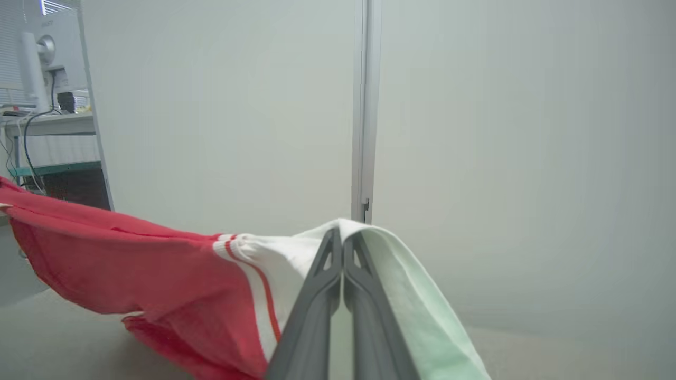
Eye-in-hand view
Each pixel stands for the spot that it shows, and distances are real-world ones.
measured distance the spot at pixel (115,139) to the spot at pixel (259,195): 63.0 centimeters.
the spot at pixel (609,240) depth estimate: 53.3 centimeters.
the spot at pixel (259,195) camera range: 80.6 centimeters.
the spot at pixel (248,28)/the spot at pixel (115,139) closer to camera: The spot at pixel (248,28).
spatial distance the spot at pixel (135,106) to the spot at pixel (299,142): 62.8 centimeters.
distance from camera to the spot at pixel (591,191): 52.8 centimeters.
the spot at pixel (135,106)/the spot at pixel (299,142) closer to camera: The spot at pixel (299,142).
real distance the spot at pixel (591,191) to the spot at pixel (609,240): 11.6 centimeters.
